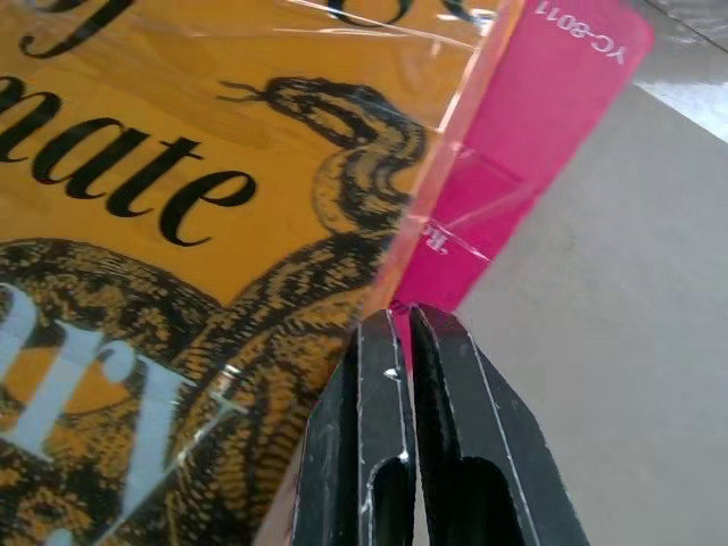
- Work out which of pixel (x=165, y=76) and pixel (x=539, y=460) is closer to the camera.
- Pixel (x=539, y=460).
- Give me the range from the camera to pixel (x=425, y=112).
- 0.107m.
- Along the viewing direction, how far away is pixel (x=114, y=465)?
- 0.085m.
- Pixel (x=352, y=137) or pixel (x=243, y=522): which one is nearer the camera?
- Pixel (x=243, y=522).
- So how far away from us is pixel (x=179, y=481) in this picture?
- 0.084m.
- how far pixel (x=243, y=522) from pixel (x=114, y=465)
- 0.028m.
